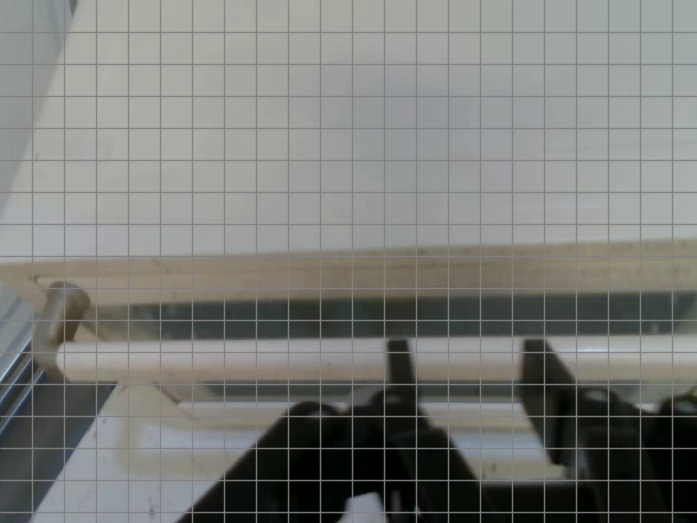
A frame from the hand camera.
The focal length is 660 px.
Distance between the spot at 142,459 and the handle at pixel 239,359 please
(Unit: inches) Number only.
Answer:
13.8
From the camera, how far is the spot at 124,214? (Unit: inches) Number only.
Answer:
14.0
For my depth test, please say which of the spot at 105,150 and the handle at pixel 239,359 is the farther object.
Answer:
spot at 105,150
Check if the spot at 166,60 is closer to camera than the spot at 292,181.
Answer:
No.
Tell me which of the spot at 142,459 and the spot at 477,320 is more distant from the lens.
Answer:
spot at 142,459
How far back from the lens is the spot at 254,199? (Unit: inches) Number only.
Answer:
13.7
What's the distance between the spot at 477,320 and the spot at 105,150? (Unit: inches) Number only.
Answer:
9.2
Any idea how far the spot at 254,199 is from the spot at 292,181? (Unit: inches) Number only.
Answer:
0.9
